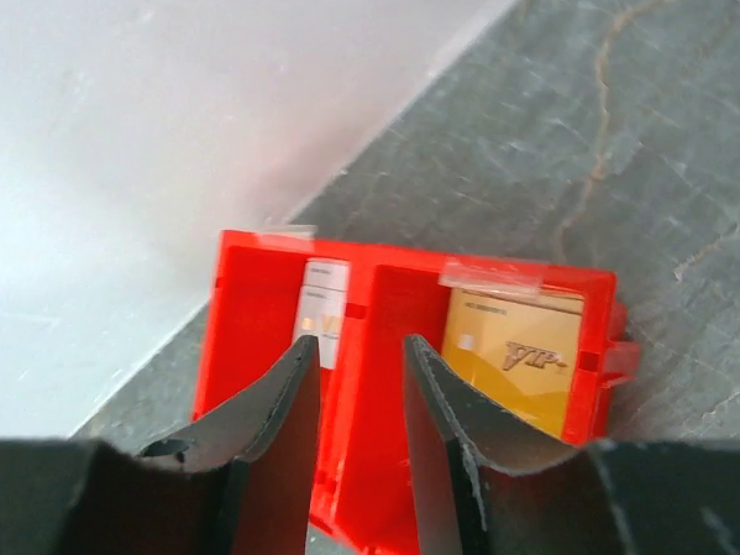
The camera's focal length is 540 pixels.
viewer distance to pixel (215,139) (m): 0.332
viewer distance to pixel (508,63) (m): 0.329
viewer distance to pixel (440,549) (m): 0.081
